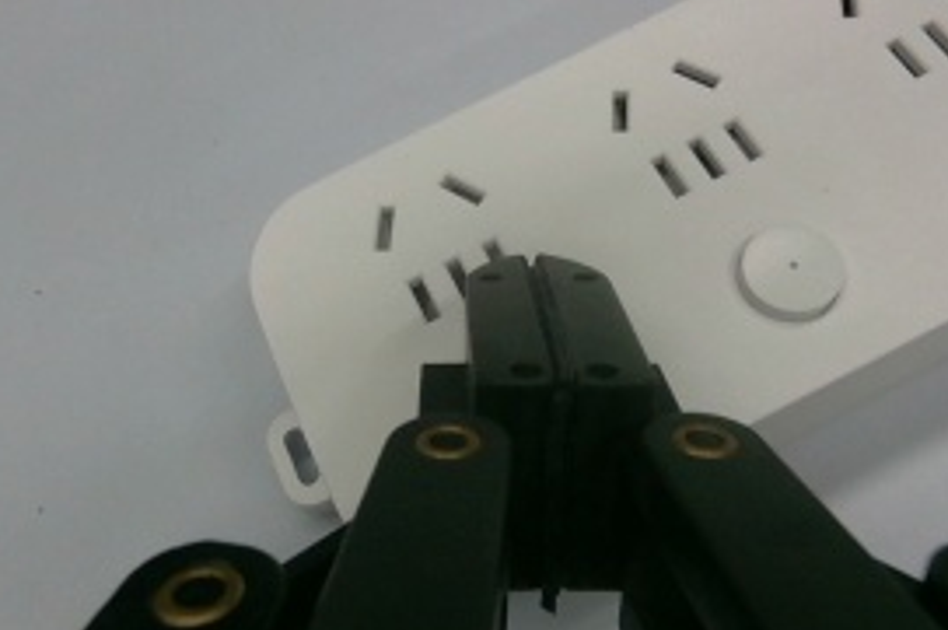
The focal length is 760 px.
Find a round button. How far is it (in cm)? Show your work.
Location: (792, 267)
Edge pixels: (739, 274), (844, 274)
Apparent span = 844 − 739 = 105 px
True span ≈ 1.4 cm
Depth = focal length × true span ÷ apparent span = 760 × 1.4 ÷ 105 = 10.1 cm
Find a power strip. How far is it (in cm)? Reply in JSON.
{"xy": [851, 155], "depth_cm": 11.4}
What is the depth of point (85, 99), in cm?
18.0
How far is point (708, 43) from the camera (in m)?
0.12
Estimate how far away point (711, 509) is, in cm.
6.8
